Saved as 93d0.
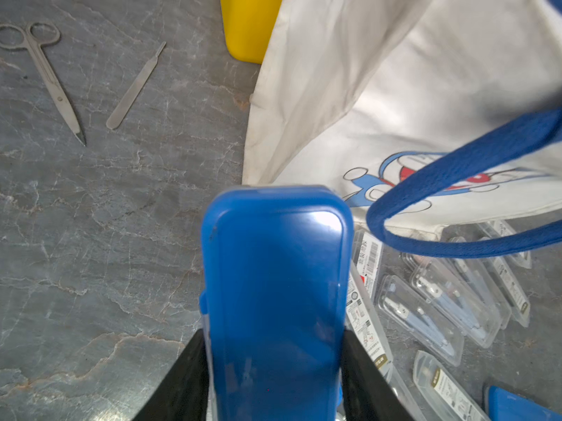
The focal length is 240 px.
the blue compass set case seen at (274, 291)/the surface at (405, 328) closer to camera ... The blue compass set case seen at (274, 291)
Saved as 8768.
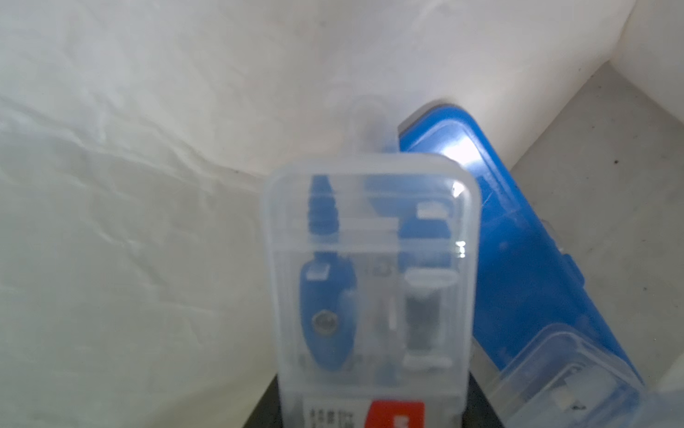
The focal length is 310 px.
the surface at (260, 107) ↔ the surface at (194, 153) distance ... 0.023 metres
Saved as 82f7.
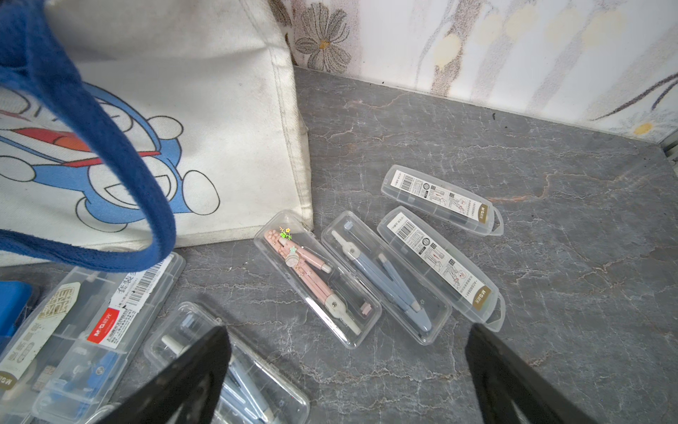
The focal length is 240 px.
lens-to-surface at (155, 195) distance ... 0.130 metres
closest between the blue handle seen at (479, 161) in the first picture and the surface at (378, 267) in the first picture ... The blue handle seen at (479, 161) in the first picture
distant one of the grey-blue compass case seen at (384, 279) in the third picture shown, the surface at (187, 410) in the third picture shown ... The grey-blue compass case seen at (384, 279) in the third picture shown
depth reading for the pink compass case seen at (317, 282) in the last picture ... 0.231 metres
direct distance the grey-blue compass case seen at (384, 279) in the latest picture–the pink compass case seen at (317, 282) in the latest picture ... 0.067 metres
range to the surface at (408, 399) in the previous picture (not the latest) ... 0.064 metres
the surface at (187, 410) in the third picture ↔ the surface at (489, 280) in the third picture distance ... 0.249 metres
